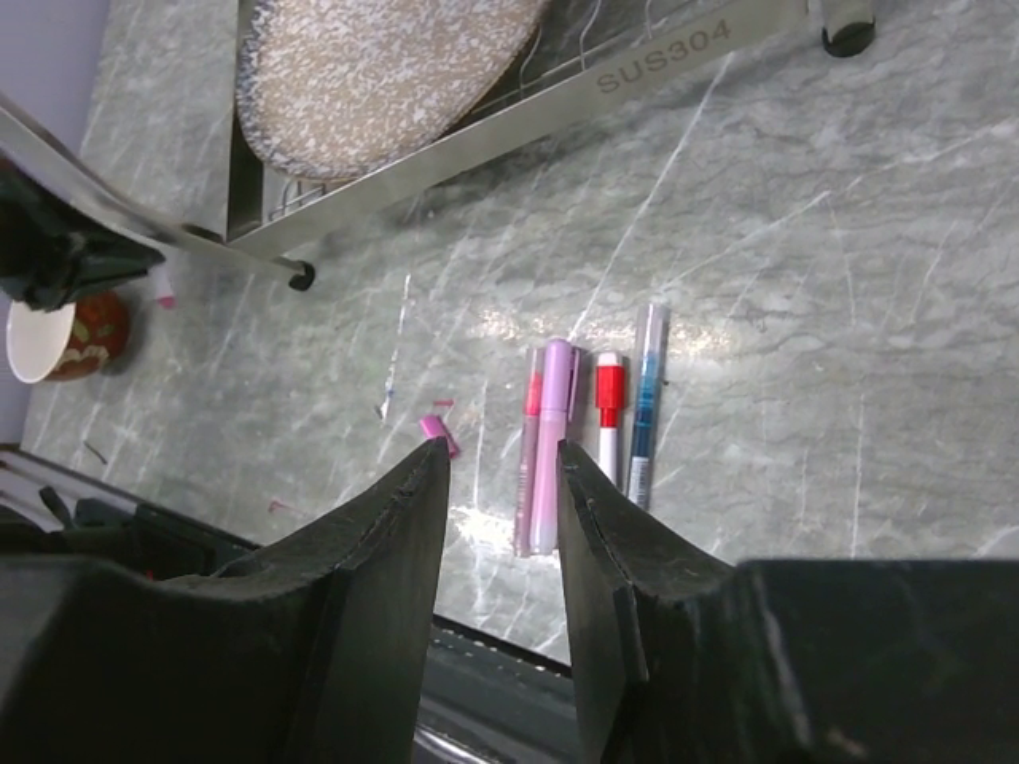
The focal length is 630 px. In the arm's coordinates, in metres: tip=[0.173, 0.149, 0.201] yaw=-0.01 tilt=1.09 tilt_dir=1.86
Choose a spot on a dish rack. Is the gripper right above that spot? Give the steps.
Dish rack: at (546, 88)
Going straight down, the gripper lands at: (707, 460)
Error right in the image ≈ -0.055 m
Error up in the image ≈ 0.183 m
Image right, in the arm's axes = (cos(yaw), sin(yaw)) = (cos(-0.01), sin(-0.01)) = (1.000, -0.010)
Image up, in the arm's axes = (-sin(yaw), cos(yaw)) = (0.010, 1.000)
Move = error right × image right + error up × image up = -0.055 × (1.000, -0.010) + 0.183 × (0.010, 1.000) = (-0.053, 0.184) m
Goal = tip + move = (0.173, 0.149) + (-0.053, 0.184) = (0.120, 0.333) m
Length of the move = √((-0.053)² + 0.184²) = 0.191 m
Lined up (within 0.02 m)? 0.191 ≥ 0.02, so no
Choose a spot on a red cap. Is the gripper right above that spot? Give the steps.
Red cap: at (610, 385)
Going straight down, the gripper lands at: (707, 460)
Error right in the image ≈ -0.047 m
Error up in the image ≈ 0.040 m
Image right, in the arm's axes = (cos(yaw), sin(yaw)) = (cos(-0.01), sin(-0.01)) = (1.000, -0.010)
Image up, in the arm's axes = (-sin(yaw), cos(yaw)) = (0.010, 1.000)
Move = error right × image right + error up × image up = -0.047 × (1.000, -0.010) + 0.040 × (0.010, 1.000) = (-0.047, 0.040) m
Goal = tip + move = (0.173, 0.149) + (-0.047, 0.040) = (0.126, 0.189) m
Length of the move = √((-0.047)² + 0.040²) = 0.062 m
Lined up (within 0.02 m)? 0.062 ≥ 0.02, so no
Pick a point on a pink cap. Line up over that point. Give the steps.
Pink cap: at (437, 422)
Going straight down, the gripper lands at: (707, 460)
Error right in the image ≈ -0.168 m
Error up in the image ≈ 0.024 m
Image right, in the arm's axes = (cos(yaw), sin(yaw)) = (cos(-0.01), sin(-0.01)) = (1.000, -0.010)
Image up, in the arm's axes = (-sin(yaw), cos(yaw)) = (0.010, 1.000)
Move = error right × image right + error up × image up = -0.168 × (1.000, -0.010) + 0.024 × (0.010, 1.000) = (-0.168, 0.026) m
Goal = tip + move = (0.173, 0.149) + (-0.168, 0.026) = (0.005, 0.175) m
Length of the move = √((-0.168)² + 0.026²) = 0.170 m
Lined up before moving (within 0.02 m)? 0.170 ≥ 0.02, so no
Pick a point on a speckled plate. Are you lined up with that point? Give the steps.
Speckled plate: at (347, 83)
Going straight down, the gripper lands at: (707, 460)
Error right in the image ≈ -0.213 m
Error up in the image ≈ 0.249 m
Image right, in the arm's axes = (cos(yaw), sin(yaw)) = (cos(-0.01), sin(-0.01)) = (1.000, -0.010)
Image up, in the arm's axes = (-sin(yaw), cos(yaw)) = (0.010, 1.000)
Move = error right × image right + error up × image up = -0.213 × (1.000, -0.010) + 0.249 × (0.010, 1.000) = (-0.211, 0.251) m
Goal = tip + move = (0.173, 0.149) + (-0.211, 0.251) = (-0.038, 0.400) m
Length of the move = √((-0.211)² + 0.251²) = 0.328 m
Lined up (within 0.02 m)? 0.328 ≥ 0.02, so no
